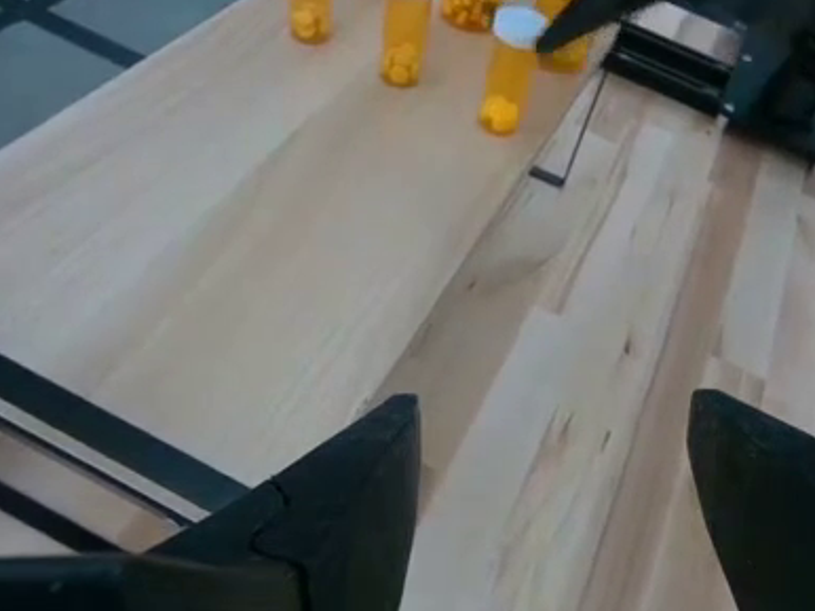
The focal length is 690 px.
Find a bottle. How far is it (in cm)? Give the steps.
Pixel: (520, 24)
Opposite edges: (496, 134), (522, 7)
Apparent size = sqrt((522 - 496)^2 + (134 - 7)^2) = 130 px
Physical size ≈ 6.4 cm
Depth = focal length * physical size / apparent size = 690 * 6.4 / 130 = 34.0 cm
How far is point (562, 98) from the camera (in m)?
0.402
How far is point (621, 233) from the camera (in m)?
0.560
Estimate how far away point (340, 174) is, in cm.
32.4
